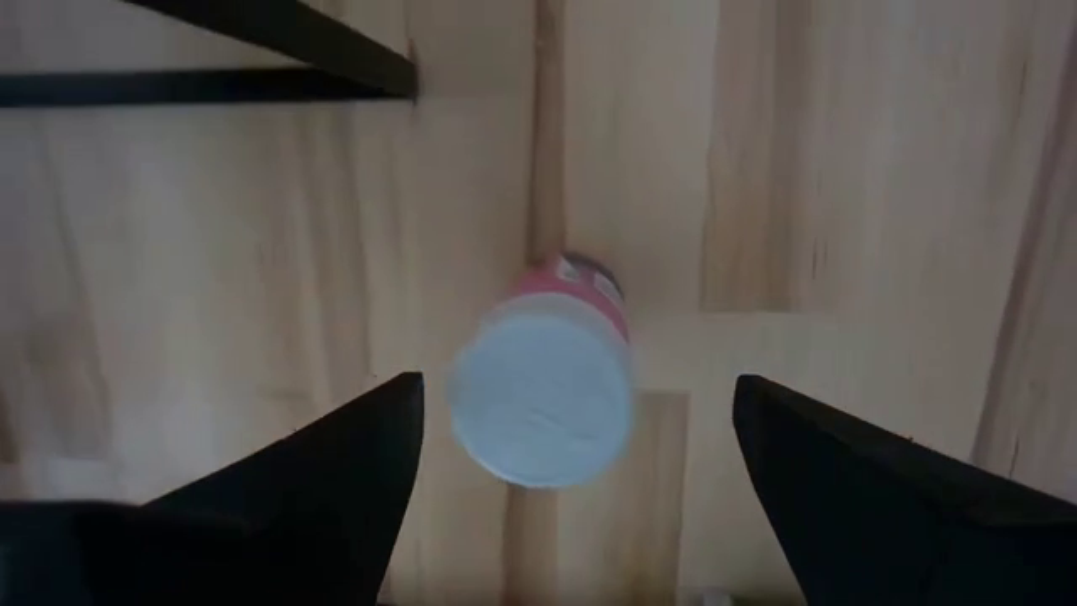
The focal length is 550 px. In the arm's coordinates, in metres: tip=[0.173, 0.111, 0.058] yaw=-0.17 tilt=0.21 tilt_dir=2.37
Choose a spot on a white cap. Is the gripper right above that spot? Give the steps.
White cap: pixel (542, 391)
Spot straight below the gripper: (592, 403)
Gap right in the image ≈ -0.009 m
Gap up in the image ≈ 0.005 m
Image right, in the arm's axes = (cos(yaw), sin(yaw)) = (cos(-0.17), sin(-0.17)) = (0.986, -0.169)
Image up, in the arm's axes = (-sin(yaw), cos(yaw)) = (0.169, 0.986)
Move = gap right × image right + gap up × image up = -0.009 × (0.986, -0.169) + 0.005 × (0.169, 0.986) = (-0.008, 0.006) m
Goal = tip + move = (0.173, 0.111) + (-0.008, 0.006) = (0.165, 0.117) m
Length of the move = √((-0.008)² + 0.006²) = 0.010 m
Lined up (within 0.02 m)? 0.010 < 0.02, so yes
